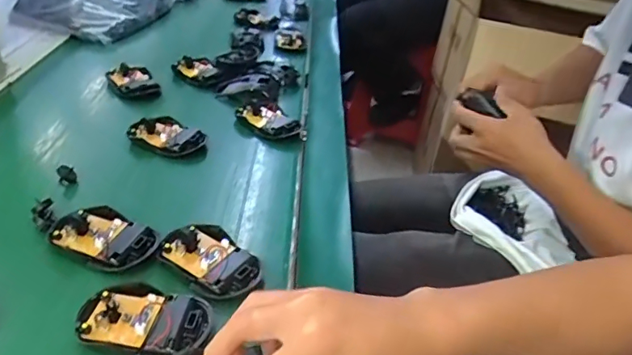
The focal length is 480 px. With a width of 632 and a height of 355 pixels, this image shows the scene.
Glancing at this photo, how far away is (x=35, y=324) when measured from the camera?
350mm

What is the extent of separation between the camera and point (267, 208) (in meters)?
0.49

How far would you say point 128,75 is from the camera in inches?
26.77

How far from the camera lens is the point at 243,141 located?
59.2 cm

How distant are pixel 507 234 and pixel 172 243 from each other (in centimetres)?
47.7

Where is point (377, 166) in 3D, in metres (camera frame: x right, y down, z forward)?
(0.260, -0.044, 2.022)

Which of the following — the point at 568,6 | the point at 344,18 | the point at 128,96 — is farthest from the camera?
the point at 344,18

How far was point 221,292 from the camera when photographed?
1.254ft

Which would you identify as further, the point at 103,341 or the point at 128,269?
the point at 128,269

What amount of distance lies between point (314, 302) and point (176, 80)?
0.51m

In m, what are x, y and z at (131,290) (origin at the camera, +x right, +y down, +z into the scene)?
(-0.145, 0.089, 0.376)

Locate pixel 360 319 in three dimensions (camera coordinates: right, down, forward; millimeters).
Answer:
(27, 86, 294)

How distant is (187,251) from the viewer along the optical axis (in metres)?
0.42

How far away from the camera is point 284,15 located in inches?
39.49

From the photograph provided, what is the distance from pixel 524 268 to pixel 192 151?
447 mm

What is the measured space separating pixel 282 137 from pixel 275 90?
0.13 metres

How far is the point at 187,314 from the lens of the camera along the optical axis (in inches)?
13.99

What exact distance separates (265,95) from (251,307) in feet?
1.36

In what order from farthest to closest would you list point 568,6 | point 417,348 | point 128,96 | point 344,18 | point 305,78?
point 344,18
point 568,6
point 305,78
point 128,96
point 417,348

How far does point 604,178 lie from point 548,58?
0.44 meters

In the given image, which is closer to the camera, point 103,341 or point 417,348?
point 417,348

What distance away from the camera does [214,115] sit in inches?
25.13

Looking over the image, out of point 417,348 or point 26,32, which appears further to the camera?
point 26,32
